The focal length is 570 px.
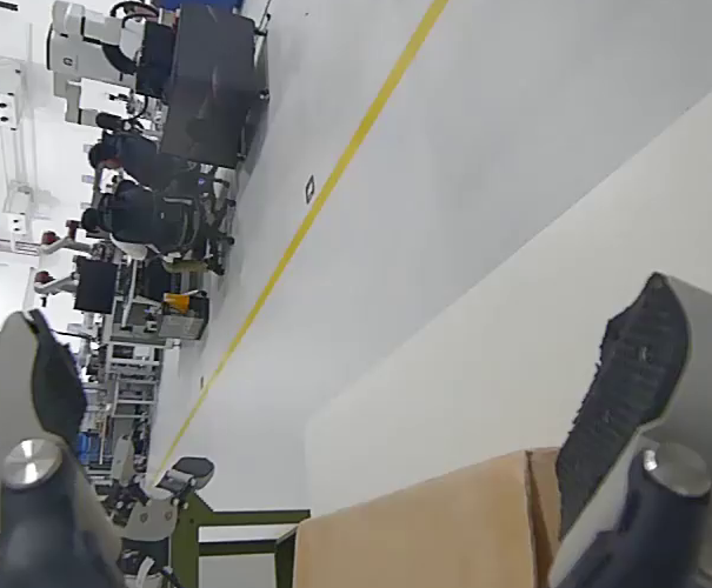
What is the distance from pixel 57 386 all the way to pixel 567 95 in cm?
143.4

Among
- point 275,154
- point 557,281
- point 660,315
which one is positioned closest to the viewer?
point 660,315

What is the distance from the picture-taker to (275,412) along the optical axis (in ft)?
9.410

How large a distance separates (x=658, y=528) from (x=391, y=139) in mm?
2176

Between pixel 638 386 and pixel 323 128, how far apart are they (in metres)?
2.863

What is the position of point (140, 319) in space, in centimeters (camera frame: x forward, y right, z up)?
(471.0, -185.4, -21.8)

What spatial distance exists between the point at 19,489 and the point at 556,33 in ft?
5.204

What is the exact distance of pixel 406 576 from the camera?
33.5 cm

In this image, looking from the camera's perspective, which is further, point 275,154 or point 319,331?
point 275,154

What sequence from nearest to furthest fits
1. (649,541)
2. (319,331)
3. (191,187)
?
1. (649,541)
2. (319,331)
3. (191,187)

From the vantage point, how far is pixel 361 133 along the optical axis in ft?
7.830

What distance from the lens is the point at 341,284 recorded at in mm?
2374

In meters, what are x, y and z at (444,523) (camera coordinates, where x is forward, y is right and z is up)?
(0.313, 0.047, -0.128)

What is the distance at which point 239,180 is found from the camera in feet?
14.243

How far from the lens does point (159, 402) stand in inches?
228.32

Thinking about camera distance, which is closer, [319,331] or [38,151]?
[319,331]

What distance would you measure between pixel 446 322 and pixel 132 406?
19.438 ft

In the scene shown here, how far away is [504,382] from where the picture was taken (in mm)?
529

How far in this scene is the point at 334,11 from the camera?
2.840m

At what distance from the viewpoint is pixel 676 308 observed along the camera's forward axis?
9.0cm

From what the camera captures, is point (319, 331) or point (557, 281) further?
point (319, 331)

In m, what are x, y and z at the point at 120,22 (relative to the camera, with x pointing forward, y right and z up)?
(3.465, -1.519, 1.724)

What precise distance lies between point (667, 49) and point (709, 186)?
93.6 cm
